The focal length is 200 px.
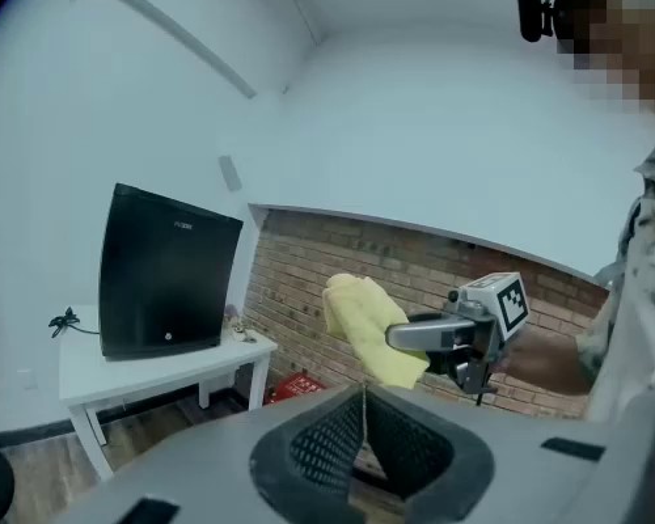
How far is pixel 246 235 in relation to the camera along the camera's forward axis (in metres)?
1.30

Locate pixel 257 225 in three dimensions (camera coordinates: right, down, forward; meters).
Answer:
(-0.476, -0.247, 1.345)

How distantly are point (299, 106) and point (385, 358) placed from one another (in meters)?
1.58

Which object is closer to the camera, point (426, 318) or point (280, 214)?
point (426, 318)

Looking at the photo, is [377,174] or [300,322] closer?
[377,174]

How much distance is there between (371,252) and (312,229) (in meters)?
0.39

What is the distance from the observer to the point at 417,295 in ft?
2.73

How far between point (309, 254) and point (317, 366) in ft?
2.07

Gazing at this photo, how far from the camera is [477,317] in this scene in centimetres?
18.0

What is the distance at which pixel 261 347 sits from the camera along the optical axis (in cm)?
82.6

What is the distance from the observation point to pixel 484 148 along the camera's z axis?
64.8 cm

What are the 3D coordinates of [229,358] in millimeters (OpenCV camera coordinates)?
(-376, 348, 670)

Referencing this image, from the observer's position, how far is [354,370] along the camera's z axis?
0.91 metres

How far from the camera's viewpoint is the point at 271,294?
48.63 inches

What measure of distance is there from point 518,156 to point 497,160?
108 mm

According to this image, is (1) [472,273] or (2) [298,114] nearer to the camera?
(1) [472,273]

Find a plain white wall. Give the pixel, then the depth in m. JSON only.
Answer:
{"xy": [440, 117], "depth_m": 0.756}

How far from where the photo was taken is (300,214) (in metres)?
1.22
